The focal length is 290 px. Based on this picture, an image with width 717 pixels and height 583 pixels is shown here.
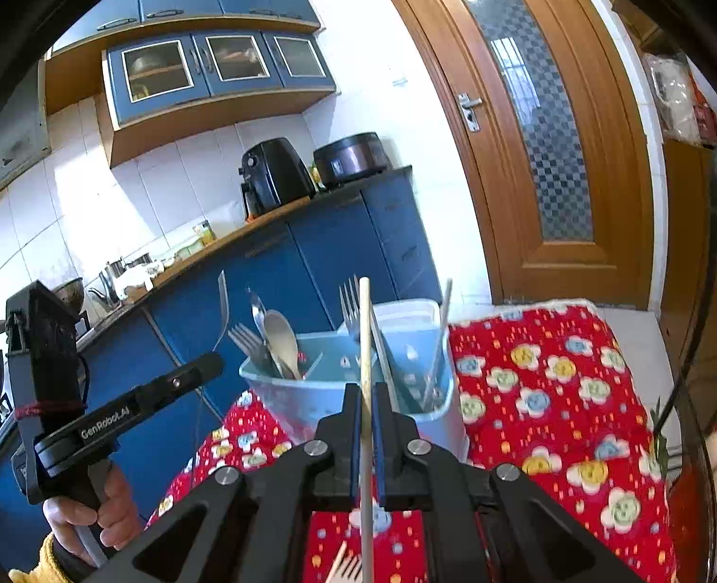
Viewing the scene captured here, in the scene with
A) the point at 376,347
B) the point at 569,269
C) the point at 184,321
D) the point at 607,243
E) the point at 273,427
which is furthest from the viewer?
the point at 569,269

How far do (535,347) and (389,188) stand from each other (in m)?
1.057

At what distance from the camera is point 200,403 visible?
0.604 m

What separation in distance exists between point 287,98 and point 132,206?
33.12 inches

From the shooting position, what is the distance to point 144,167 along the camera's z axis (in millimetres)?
865

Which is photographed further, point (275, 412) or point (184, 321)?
point (184, 321)

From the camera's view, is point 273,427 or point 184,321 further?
point 184,321

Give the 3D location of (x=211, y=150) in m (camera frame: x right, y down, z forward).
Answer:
(-0.670, -0.659, 1.093)

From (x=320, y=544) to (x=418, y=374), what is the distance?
0.610 ft

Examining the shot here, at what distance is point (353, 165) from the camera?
3.815 ft

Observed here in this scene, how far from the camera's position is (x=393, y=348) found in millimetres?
237

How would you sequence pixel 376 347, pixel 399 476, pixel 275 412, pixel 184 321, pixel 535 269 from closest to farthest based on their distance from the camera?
pixel 399 476
pixel 376 347
pixel 275 412
pixel 184 321
pixel 535 269

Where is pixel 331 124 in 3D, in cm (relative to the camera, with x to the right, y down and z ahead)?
(-15.5, -93.6, 142.7)

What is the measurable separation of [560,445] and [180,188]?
1.369 metres

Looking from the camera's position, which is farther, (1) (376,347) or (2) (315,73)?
(2) (315,73)

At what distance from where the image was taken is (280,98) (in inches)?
43.10

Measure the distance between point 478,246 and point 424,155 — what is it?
1.702 ft

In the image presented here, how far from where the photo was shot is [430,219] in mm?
1423

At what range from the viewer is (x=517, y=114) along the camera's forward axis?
901 millimetres

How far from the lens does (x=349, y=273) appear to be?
1030 mm

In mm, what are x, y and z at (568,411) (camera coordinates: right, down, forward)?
(215, 117, 220)

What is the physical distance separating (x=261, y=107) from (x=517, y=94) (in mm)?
1132

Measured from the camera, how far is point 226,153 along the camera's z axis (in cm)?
115.4
